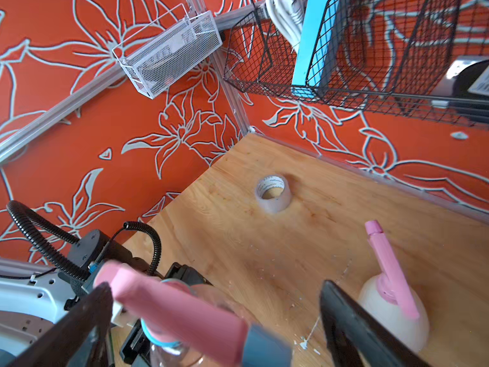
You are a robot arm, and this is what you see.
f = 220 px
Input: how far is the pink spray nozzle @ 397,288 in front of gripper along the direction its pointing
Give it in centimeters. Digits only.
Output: 8.8
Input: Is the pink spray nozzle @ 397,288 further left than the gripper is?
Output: no
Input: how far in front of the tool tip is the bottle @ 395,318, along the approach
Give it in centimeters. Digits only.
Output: 9.8
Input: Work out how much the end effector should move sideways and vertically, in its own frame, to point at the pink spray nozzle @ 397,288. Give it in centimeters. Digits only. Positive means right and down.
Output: [18.7, 11.6]
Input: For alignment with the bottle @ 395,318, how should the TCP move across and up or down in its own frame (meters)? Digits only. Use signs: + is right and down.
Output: [0.216, 0.180]
